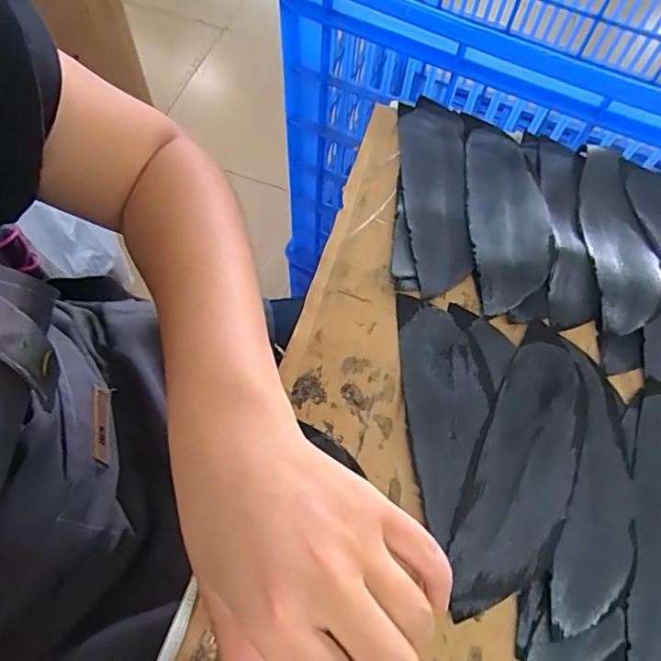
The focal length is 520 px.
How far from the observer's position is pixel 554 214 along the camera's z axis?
0.329 meters

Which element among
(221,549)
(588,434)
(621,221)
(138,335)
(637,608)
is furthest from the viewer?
(138,335)

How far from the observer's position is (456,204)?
0.333 metres

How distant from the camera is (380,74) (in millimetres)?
442

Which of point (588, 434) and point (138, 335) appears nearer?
point (588, 434)

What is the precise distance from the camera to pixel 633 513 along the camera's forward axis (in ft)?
0.838

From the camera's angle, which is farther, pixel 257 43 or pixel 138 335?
pixel 257 43

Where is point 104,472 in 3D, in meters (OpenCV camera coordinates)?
(-0.170, 0.106, 0.389)

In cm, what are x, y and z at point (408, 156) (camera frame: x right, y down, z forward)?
(5.3, -11.8, 35.2)

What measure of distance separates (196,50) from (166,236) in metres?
1.659

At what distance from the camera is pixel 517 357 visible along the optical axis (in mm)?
287

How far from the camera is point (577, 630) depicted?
234 mm

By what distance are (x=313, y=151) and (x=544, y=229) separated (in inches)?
12.35

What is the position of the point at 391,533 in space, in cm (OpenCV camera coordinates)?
(2.4, 7.8, 20.0)

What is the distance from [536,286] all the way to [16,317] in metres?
0.276

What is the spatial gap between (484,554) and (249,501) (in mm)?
121

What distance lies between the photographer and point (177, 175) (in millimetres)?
291

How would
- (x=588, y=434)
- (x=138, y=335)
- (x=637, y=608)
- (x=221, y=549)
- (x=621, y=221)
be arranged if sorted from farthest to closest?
(x=138, y=335) → (x=621, y=221) → (x=588, y=434) → (x=637, y=608) → (x=221, y=549)

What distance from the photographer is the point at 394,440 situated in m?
0.272

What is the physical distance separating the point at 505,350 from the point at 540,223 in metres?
0.090

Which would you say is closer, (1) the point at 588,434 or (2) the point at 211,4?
(1) the point at 588,434

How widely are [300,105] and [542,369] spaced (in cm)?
36.8

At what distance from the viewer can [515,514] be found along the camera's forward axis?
0.252 meters
